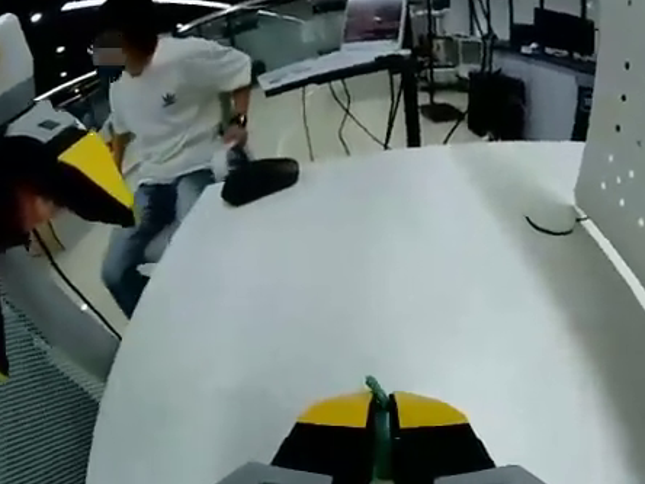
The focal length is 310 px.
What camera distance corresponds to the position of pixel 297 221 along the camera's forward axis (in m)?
0.30

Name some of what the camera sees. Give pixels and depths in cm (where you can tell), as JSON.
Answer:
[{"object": "white shirt", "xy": [173, 111]}, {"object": "green hook", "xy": [375, 393]}, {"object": "stand", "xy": [411, 103], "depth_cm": 64.0}]

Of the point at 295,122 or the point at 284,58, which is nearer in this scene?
the point at 295,122

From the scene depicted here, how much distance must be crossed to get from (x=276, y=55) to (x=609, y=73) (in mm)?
6824

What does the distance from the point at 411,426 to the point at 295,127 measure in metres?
3.60

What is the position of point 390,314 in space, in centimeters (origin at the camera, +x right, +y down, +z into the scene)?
(4.2, 4.7, 19.0)

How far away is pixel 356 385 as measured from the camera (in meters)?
0.16

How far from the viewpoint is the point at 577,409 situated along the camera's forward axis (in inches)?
4.00

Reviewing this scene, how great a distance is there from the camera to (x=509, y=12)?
10.374 feet

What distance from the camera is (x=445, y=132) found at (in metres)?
2.43

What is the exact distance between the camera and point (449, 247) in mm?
224

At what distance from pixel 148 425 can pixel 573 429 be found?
0.26 m

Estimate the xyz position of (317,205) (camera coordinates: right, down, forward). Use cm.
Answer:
(-0.6, -3.7, 31.5)

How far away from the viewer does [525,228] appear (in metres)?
0.22

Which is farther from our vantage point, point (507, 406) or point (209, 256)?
point (209, 256)

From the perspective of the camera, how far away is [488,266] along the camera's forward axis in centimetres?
19.9

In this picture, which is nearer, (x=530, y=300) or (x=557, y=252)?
(x=530, y=300)

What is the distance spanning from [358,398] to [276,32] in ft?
22.80
